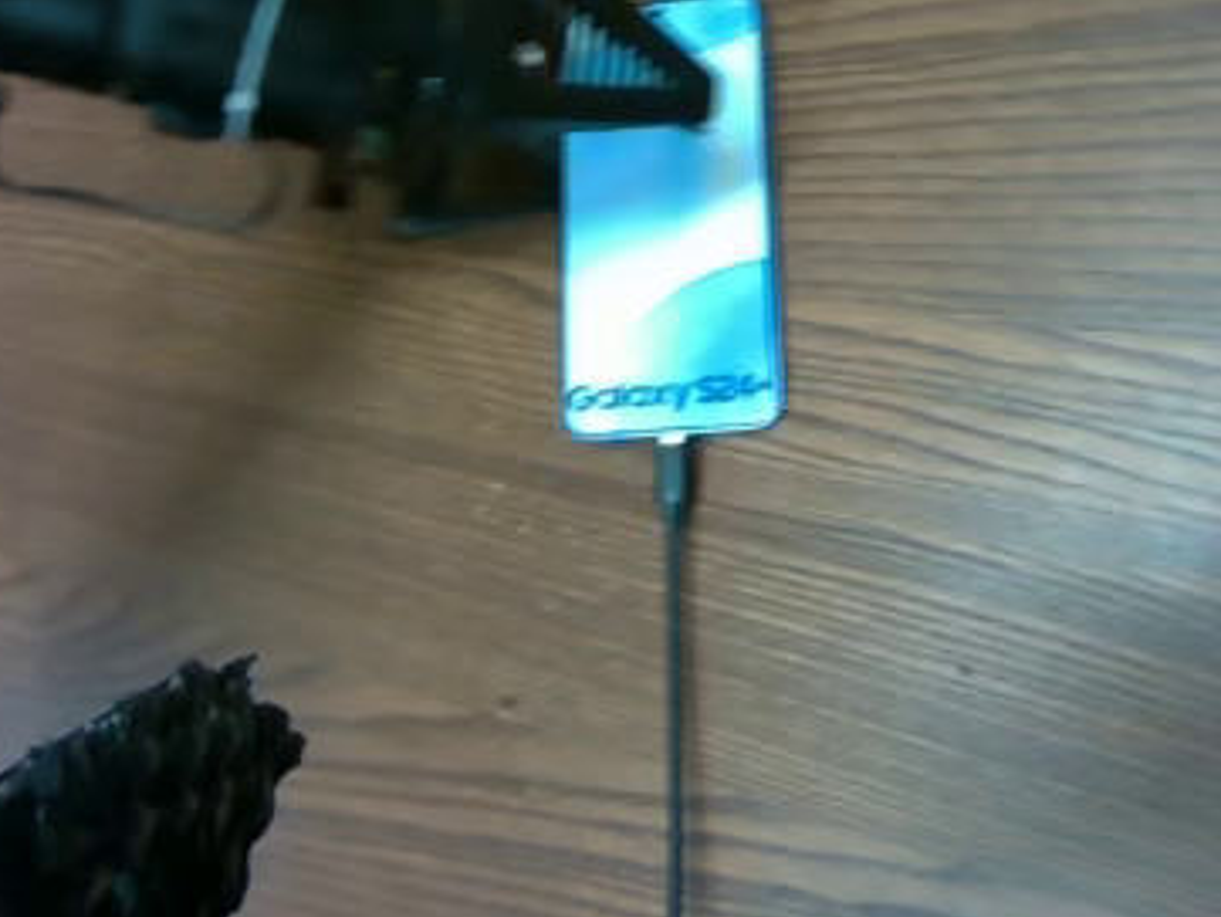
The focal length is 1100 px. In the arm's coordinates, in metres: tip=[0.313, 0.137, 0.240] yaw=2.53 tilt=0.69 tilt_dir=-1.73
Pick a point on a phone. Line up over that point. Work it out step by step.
Phone: pixel (671, 245)
Going straight down, the gripper lands at: (1069, 592)
Offset right in the picture ≈ -0.132 m
Offset up in the picture ≈ 0.116 m
Picture right, in the arm's axes = (cos(yaw), sin(yaw)) = (cos(2.53), sin(2.53)) = (-0.819, 0.574)
Picture up, in the arm's axes = (-sin(yaw), cos(yaw)) = (-0.574, -0.819)
Move = offset right × picture right + offset up × picture up = -0.132 × (-0.819, 0.574) + 0.116 × (-0.574, -0.819) = (0.042, -0.171) m
Goal = tip + move = (0.313, 0.137) + (0.042, -0.171) = (0.355, -0.034) m
Length of the move = √(0.042² + (-0.171)²) = 0.176 m
Lined up before the move (within 0.02 m)? 0.176 ≥ 0.02, so no
